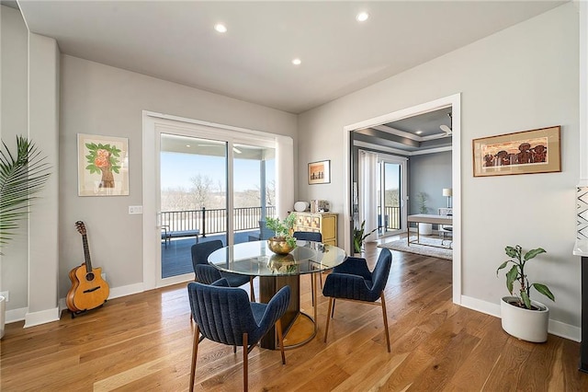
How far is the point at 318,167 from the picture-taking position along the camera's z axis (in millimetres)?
4820

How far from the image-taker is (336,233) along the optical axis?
450cm

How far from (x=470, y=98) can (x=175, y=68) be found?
367 cm

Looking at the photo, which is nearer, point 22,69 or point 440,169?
point 22,69

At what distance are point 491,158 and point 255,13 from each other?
9.30 feet

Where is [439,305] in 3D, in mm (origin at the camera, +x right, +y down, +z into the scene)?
(1727, 1291, 2947)

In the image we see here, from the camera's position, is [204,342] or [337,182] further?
[337,182]

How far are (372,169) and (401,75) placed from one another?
3.79 meters

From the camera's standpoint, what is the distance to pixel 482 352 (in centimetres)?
206

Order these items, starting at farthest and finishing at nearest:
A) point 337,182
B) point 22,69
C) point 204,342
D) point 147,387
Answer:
1. point 337,182
2. point 22,69
3. point 204,342
4. point 147,387

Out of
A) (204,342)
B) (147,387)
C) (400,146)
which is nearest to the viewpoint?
(147,387)

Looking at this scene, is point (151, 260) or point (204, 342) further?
point (151, 260)

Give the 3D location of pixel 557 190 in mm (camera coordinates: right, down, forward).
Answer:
(2445, -55, 2309)

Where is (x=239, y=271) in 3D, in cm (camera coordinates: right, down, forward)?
(-42, 59, 192)

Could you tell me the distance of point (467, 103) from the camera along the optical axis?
2.87 metres

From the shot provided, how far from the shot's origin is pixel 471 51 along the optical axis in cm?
282

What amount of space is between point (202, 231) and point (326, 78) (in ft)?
10.2

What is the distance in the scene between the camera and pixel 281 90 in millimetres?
4020

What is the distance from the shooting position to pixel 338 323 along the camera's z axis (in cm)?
256

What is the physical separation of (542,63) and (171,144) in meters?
4.50

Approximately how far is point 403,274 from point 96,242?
14.6 ft

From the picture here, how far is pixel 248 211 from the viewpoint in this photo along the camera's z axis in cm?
463

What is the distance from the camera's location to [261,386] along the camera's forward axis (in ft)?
5.59
